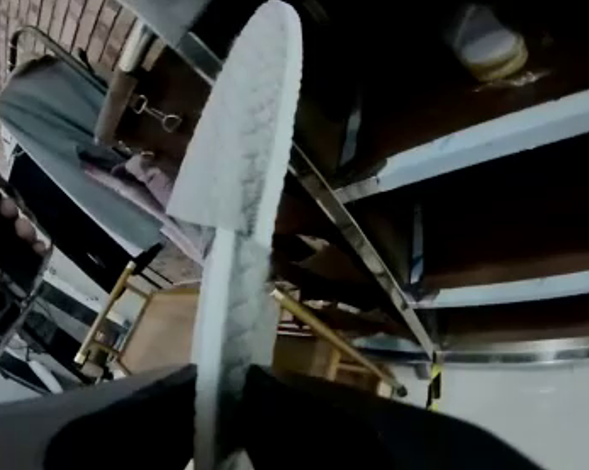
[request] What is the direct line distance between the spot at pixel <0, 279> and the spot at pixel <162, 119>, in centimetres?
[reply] Around 25.7 cm.
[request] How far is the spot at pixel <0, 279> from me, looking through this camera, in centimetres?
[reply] Around 11.9 cm.
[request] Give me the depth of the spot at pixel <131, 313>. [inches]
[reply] Around 76.4 in.
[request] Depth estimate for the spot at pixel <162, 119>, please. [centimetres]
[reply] Around 28.1 cm.
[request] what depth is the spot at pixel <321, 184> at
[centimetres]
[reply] Around 29.6 cm.
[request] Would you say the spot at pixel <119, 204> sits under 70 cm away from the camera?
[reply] Yep.
